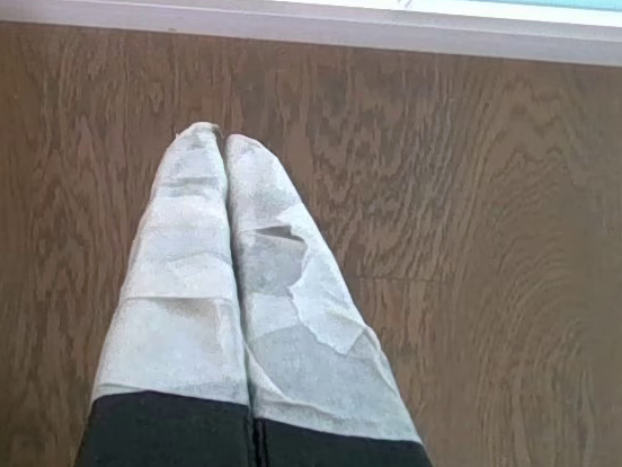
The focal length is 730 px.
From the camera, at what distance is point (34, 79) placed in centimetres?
66.5

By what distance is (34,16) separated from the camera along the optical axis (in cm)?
66.1

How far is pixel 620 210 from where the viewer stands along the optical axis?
781mm

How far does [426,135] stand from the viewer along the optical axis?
0.744m

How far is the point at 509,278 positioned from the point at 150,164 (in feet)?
1.180

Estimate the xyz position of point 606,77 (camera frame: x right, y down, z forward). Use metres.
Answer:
(0.287, -0.157, 0.790)

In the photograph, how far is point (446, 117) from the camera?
0.750m

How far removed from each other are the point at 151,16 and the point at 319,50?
17.0 centimetres

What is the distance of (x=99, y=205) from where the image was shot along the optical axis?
2.189ft

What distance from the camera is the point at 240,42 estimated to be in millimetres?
713

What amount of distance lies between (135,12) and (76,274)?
10.02 inches

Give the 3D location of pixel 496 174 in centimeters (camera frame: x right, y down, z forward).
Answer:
(17.4, -5.9, 75.6)

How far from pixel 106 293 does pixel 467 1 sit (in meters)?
0.419

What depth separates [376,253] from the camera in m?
0.722

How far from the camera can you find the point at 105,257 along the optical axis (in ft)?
2.177

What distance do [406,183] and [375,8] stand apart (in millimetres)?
170

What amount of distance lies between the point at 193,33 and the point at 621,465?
1.881 feet

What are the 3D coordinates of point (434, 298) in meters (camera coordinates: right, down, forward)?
(0.111, 0.060, 0.730)
